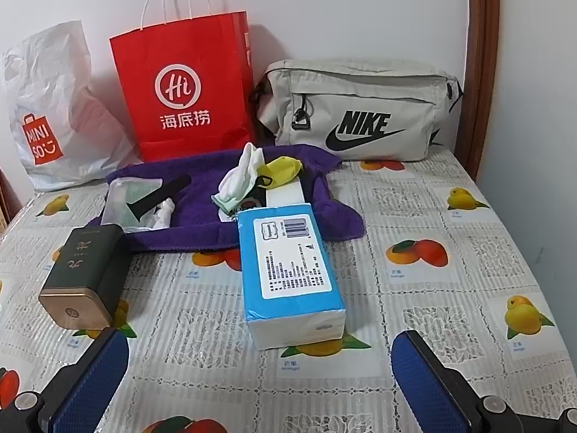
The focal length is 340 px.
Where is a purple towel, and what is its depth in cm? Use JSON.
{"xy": [199, 195], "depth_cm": 53.1}
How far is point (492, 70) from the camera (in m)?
0.520
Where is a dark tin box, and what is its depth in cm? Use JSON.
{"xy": [87, 277], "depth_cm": 32.9}
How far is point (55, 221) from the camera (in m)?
0.532
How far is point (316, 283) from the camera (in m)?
0.306
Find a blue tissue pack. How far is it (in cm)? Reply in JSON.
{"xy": [289, 271], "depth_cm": 31.8}
